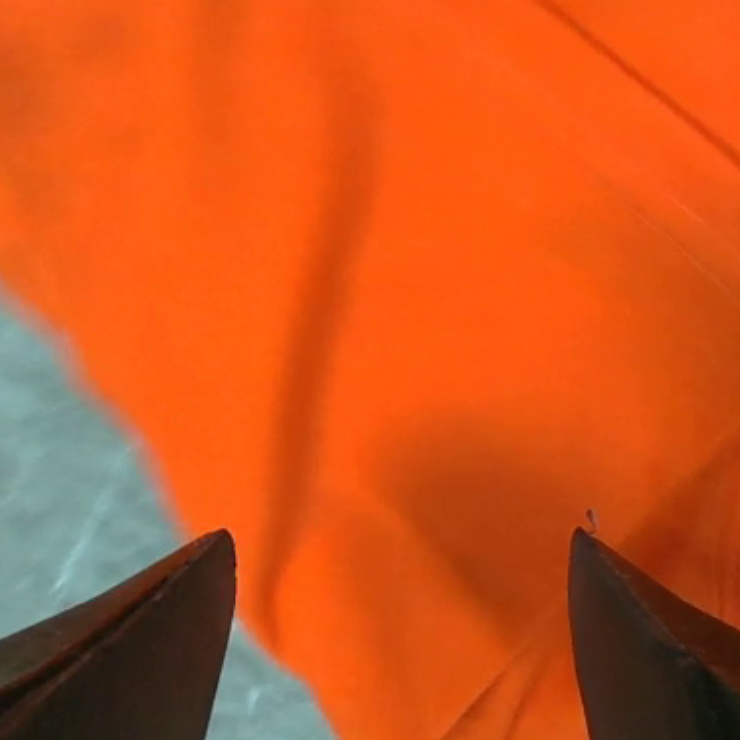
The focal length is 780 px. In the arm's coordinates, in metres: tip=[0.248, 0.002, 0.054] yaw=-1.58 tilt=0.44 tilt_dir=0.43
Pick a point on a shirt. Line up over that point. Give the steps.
Shirt: pixel (452, 578)
Going straight down, the gripper lands at: (437, 456)
Error right in the picture ≈ 0.004 m
Error up in the picture ≈ -0.034 m
Picture right, in the arm's axes = (cos(yaw), sin(yaw)) = (cos(-1.58), sin(-1.58)) = (-0.009, -1.000)
Picture up, in the arm's axes = (-sin(yaw), cos(yaw)) = (1.000, -0.009)
Move = error right · picture right + error up · picture up = 0.004 · (-0.009, -1.000) + (-0.034) · (1.000, -0.009) = (-0.034, -0.004) m
Target = tip + move = (0.248, 0.002) + (-0.034, -0.004) = (0.214, -0.002) m
Distance to move = √((-0.034)² + (-0.004)²) = 0.034 m
Lined up already (within 0.02 m)? 0.034 ≥ 0.02, so no
